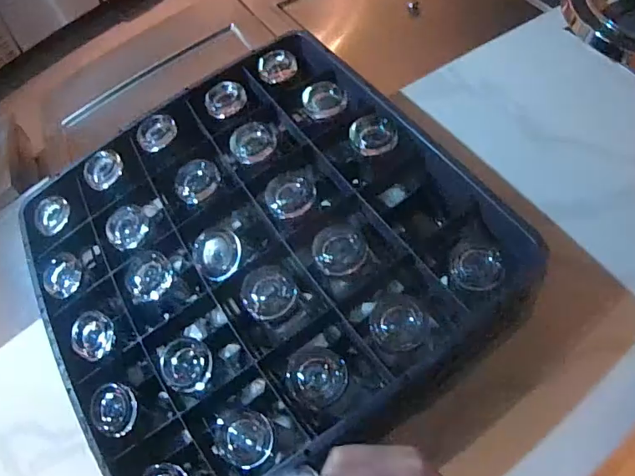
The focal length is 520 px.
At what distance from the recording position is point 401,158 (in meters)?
0.643

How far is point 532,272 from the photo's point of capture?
0.519 m

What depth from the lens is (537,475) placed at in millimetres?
463

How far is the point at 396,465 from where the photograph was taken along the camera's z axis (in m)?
0.281

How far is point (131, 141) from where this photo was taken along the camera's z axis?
2.135 ft

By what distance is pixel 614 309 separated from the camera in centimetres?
53.4

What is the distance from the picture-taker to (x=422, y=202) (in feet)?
2.127

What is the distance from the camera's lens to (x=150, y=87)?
3.648 ft
